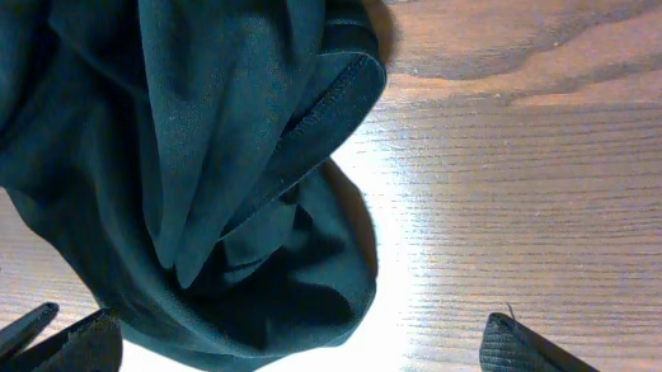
1. Looking at this frame, how far are the fingertips from the black fabric at (x=134, y=152)? Tell me briefly.
The gap is 132 mm.
